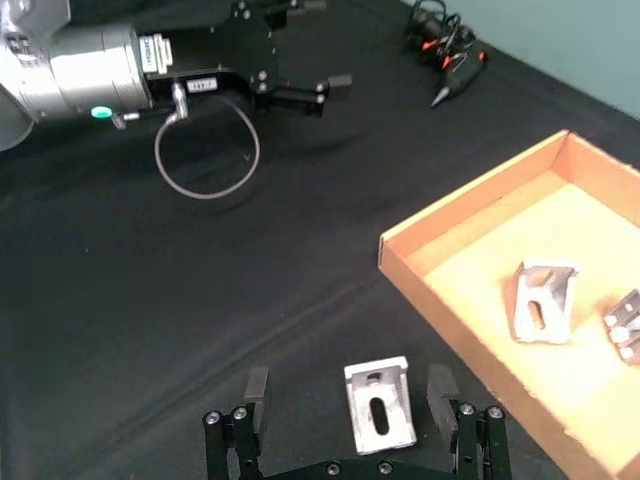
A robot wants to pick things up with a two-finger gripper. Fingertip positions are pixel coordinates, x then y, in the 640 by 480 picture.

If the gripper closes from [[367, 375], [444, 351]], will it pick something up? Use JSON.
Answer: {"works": false, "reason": "finger_hits_object"}

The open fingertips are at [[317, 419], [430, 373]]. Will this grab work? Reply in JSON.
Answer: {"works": true}

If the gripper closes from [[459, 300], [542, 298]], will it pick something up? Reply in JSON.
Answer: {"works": false, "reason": "finger_hits_object"}

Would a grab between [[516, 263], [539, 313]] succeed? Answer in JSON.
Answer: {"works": true}

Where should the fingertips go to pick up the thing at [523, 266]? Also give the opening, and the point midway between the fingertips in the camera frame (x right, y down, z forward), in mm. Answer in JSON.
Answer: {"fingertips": [[497, 298], [580, 296]], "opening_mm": 56, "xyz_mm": [150, 39, 266]}

